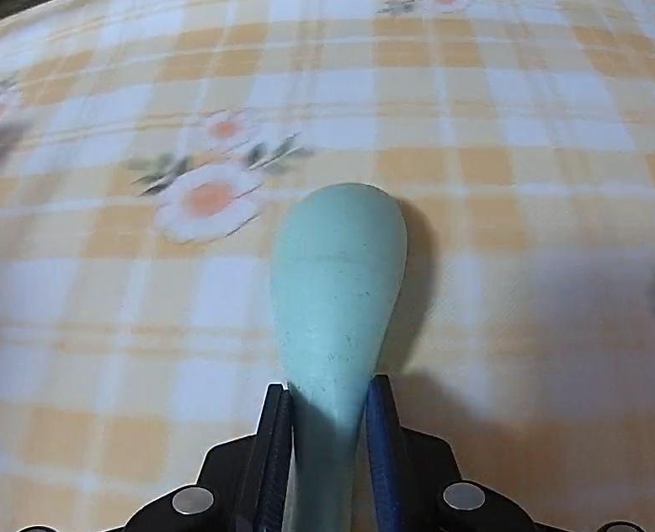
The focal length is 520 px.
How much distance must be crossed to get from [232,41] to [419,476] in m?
0.226

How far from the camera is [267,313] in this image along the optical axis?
151 millimetres

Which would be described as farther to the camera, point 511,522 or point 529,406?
point 529,406

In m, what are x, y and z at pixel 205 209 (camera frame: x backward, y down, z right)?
(-0.178, -0.020, -0.042)

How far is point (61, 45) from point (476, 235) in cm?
27.1

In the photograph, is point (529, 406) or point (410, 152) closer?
point (529, 406)

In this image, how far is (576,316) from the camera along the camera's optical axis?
0.452 ft

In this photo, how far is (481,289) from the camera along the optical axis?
14.8 cm

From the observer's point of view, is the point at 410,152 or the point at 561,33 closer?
the point at 410,152

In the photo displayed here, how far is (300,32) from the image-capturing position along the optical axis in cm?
24.0

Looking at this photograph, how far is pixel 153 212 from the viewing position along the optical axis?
180 mm

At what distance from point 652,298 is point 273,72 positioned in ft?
0.584

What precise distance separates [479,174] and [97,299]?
0.136m

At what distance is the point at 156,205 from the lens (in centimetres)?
18.1

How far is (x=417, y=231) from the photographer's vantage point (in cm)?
16.2

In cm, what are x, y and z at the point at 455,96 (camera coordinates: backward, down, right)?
(-20.0, -6.9, 5.2)

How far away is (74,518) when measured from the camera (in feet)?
0.391

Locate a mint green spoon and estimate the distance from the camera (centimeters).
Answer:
(338, 282), 12.8 centimeters
